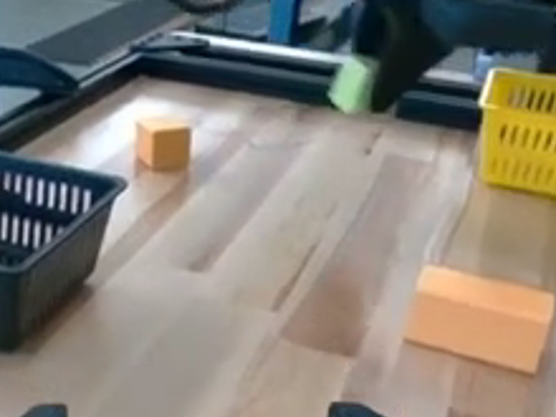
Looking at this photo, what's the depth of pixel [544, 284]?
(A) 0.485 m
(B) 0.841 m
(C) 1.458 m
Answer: (A)
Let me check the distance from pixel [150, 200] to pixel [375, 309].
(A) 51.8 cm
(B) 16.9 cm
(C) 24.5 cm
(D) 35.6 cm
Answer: (B)
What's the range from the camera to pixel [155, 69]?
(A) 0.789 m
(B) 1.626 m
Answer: (A)
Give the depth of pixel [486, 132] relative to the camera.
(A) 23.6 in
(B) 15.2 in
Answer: (A)
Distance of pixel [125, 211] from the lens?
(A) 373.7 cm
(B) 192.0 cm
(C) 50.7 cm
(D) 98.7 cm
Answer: (C)
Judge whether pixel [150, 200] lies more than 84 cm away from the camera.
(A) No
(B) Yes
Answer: (A)
